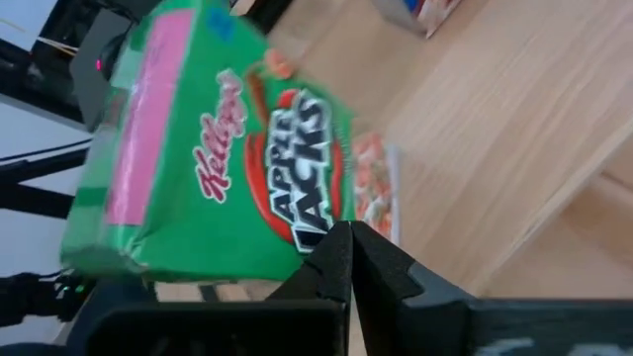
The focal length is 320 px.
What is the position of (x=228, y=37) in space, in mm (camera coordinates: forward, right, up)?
(98, -28, 44)

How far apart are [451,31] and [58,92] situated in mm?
3655

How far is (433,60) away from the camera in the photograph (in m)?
0.175

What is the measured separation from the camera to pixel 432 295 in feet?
0.198

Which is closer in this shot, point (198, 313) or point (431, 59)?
point (198, 313)

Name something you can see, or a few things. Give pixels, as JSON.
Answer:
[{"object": "green box", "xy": [219, 188]}]

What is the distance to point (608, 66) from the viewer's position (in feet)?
0.416

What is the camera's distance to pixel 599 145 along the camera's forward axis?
0.397 ft

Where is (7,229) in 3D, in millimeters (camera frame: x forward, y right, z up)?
(2239, -2204, -353)

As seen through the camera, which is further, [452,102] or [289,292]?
[452,102]

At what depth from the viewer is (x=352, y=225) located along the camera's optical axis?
0.100 m

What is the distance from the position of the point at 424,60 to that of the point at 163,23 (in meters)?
0.138

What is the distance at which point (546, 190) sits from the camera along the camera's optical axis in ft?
0.414

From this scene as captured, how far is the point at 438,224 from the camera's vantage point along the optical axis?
146 millimetres

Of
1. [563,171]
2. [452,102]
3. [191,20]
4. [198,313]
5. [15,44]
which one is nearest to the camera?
[198,313]

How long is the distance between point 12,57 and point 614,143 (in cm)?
359.9

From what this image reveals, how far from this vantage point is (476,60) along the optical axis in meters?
0.160

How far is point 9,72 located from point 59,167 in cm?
306.4
